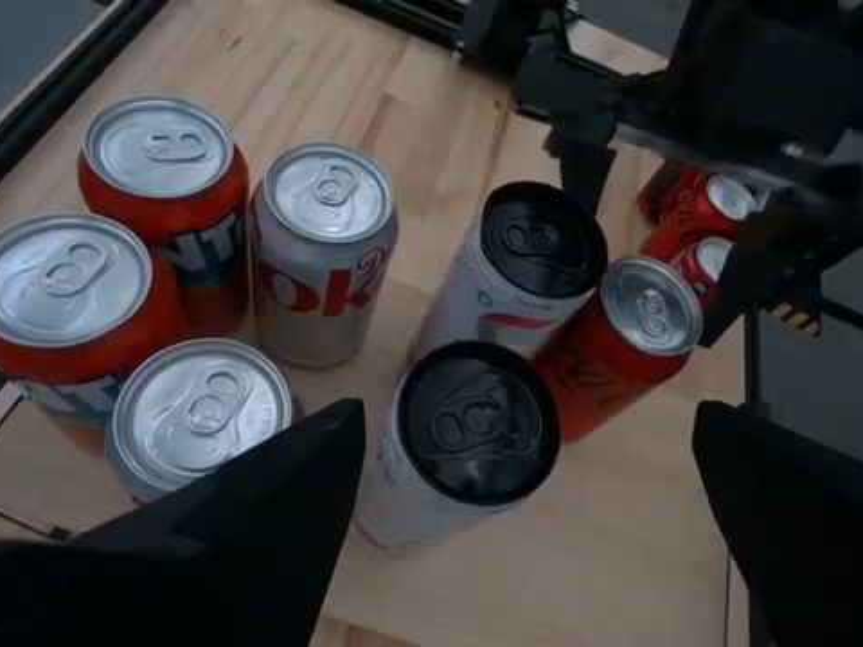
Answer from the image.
In a Ken Burns effect going from the silver can located at (209,401) to the red can located at (624,344), does the view drift left or right?
[A] left
[B] right

B

If the red can located at (624,344) slides right in the image, does the sideways gap between it and the black-topped can located at (464,459) get smaller?
[A] no
[B] yes

A

An arrow drawn on the photo from the black-topped can located at (464,459) to the silver can located at (209,401) points which way horizontally, right or left?
[A] left
[B] right

A

